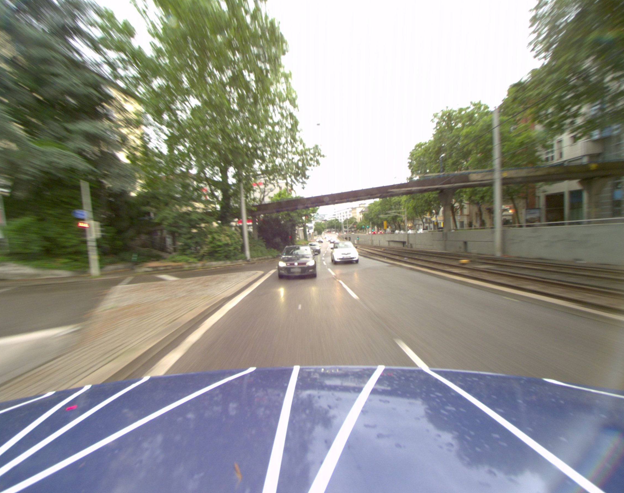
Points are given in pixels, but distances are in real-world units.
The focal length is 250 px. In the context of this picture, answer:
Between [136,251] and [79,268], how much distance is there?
6064 mm

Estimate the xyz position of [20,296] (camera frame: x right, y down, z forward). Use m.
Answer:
(-10.69, 1.83, 8.52)

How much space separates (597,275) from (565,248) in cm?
374

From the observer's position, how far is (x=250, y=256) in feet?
67.8

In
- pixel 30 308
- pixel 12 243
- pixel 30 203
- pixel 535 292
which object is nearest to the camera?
pixel 30 308

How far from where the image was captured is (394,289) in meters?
8.29

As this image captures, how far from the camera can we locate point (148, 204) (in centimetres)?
2766

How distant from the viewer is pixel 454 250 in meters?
24.0

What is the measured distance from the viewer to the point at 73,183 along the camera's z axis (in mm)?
12966

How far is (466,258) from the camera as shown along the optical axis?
60.8ft

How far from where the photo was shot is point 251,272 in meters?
14.4

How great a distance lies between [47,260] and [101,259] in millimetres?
2439

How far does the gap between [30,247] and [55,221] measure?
2372 mm

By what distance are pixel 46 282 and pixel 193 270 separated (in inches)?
268

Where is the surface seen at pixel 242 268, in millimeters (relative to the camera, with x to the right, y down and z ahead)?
(-4814, 1507, 16919)

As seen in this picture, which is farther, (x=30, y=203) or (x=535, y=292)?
(x=30, y=203)

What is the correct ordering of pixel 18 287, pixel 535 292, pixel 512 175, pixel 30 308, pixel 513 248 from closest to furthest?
pixel 30 308 < pixel 535 292 < pixel 18 287 < pixel 513 248 < pixel 512 175

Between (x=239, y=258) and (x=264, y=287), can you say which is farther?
(x=239, y=258)

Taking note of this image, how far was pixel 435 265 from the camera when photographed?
16133 mm

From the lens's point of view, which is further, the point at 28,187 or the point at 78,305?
the point at 28,187

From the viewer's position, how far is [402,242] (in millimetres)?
43800

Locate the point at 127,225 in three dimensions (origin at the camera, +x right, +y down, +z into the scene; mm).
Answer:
(-13317, -1531, 17158)

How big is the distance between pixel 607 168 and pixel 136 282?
3508 centimetres
